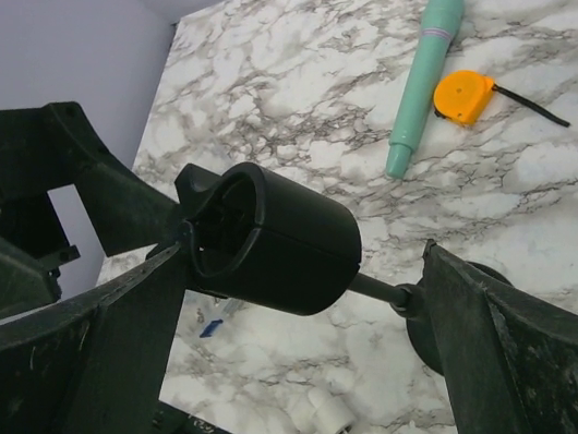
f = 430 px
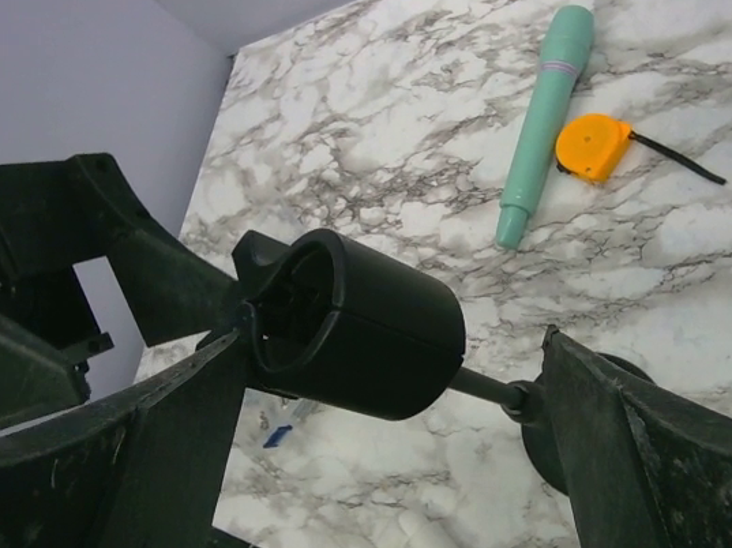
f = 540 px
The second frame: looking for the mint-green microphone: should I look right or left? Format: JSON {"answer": "right"}
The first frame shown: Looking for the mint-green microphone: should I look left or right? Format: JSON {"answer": "right"}
